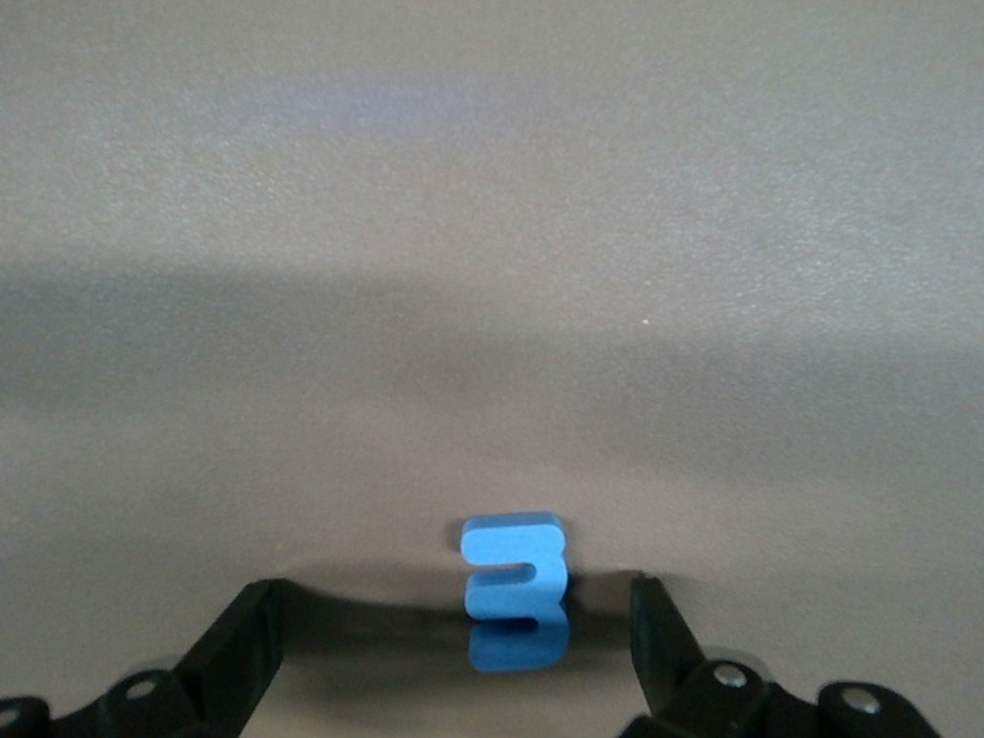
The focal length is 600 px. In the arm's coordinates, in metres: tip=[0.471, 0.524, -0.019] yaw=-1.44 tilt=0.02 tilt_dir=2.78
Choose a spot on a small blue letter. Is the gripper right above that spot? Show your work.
Small blue letter: pixel (518, 574)
Where the gripper would land: (456, 588)
Error right in the image ≈ 0.017 m
Error up in the image ≈ 0.014 m
Image right, in the arm's axes = (cos(yaw), sin(yaw)) = (cos(-1.44), sin(-1.44)) = (0.130, -0.991)
Image up, in the arm's axes = (-sin(yaw), cos(yaw)) = (0.991, 0.130)
Move = error right × image right + error up × image up = 0.017 × (0.130, -0.991) + 0.014 × (0.991, 0.130) = (0.016, -0.015) m
Goal = tip + move = (0.471, 0.524) + (0.016, -0.015) = (0.487, 0.509) m
Length of the move = √(0.016² + (-0.015)²) = 0.022 m
Lined up (within 0.02 m)? 0.022 ≥ 0.02, so no
